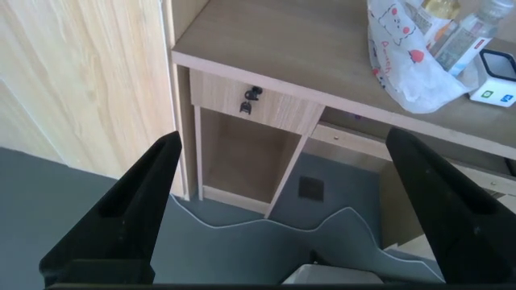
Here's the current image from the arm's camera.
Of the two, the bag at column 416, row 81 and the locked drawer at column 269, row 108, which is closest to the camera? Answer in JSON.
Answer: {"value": "bag"}
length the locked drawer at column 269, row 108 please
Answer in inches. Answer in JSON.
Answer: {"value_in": 11.3}
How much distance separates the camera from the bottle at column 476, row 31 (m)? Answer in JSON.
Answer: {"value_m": 0.508}
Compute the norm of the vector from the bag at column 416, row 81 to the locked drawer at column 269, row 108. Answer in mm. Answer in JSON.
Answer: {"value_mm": 284}
